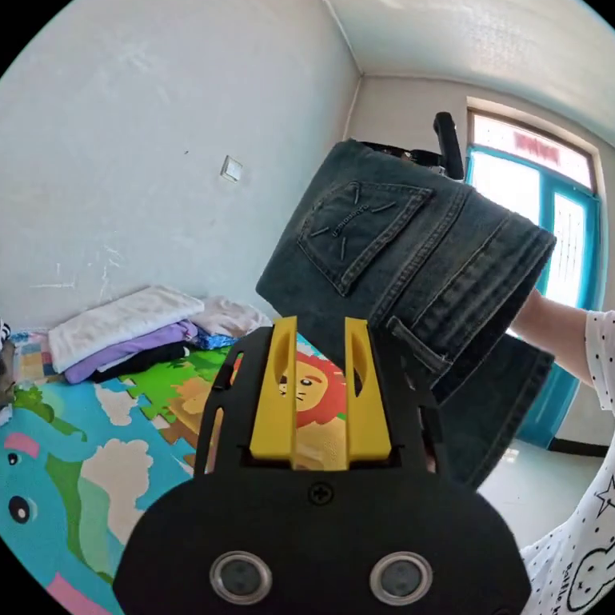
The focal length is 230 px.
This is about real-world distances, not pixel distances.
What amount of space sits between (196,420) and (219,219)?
97.8cm

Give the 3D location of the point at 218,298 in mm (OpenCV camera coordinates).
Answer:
(-451, -47, 1107)

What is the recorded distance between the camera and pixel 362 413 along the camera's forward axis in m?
0.070

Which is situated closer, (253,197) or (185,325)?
(185,325)

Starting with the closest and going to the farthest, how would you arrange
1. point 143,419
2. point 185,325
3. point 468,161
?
point 143,419 < point 185,325 < point 468,161

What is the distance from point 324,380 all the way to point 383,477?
0.678 metres

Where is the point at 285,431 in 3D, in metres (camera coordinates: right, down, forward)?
(-0.008, 0.039, 0.066)

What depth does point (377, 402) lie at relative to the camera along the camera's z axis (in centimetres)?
7.2

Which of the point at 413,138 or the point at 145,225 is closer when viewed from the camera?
the point at 145,225

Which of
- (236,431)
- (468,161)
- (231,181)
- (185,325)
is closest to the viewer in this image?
(236,431)

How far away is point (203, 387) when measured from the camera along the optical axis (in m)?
0.539

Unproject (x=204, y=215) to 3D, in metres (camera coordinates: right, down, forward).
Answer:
(-0.504, -0.444, 0.993)

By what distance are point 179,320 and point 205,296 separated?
0.470 m

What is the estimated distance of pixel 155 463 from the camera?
0.273m

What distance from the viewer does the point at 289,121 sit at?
3.979 ft

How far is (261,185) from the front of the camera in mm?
1241

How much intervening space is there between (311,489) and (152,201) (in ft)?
3.496

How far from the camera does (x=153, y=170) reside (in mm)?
701

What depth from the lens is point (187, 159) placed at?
80.9 cm

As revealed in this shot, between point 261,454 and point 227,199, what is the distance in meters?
1.255

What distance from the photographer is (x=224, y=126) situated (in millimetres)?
879

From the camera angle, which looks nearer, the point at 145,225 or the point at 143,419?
the point at 143,419

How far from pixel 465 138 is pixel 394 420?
2650 mm
